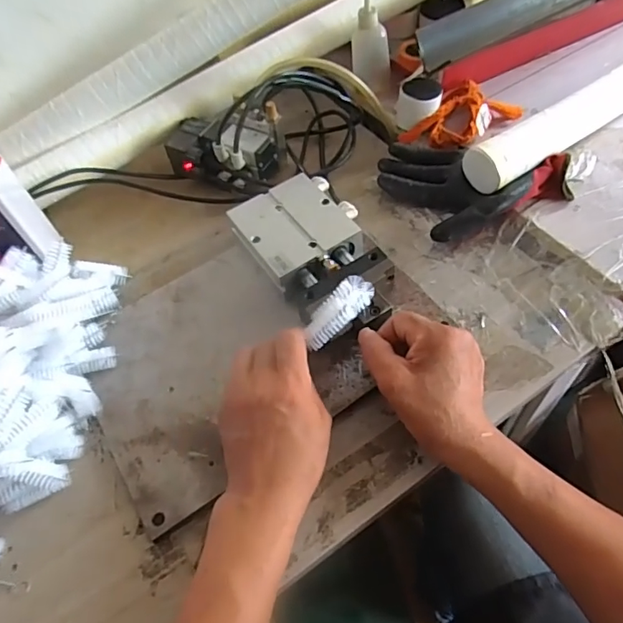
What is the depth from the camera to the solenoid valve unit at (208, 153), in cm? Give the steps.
Edges: (164, 149), (281, 149)
Actual size parallel to the image plane ≈ 13.6 cm
Size in the image = 281 − 164 = 117 px
Focal length ≈ 500 px
Depth = focal length × actual size ÷ size in the image = 500 × 13.6 ÷ 117 = 58.1 cm
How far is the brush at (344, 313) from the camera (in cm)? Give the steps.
Edges: (307, 346), (370, 282)
Actual size parallel to the image plane ≈ 7.4 cm
Size in the image = √((370 − 307)² + (346 − 282)²) = 90 px
Depth = focal length × actual size ÷ size in the image = 500 × 7.4 ÷ 90 = 41.1 cm
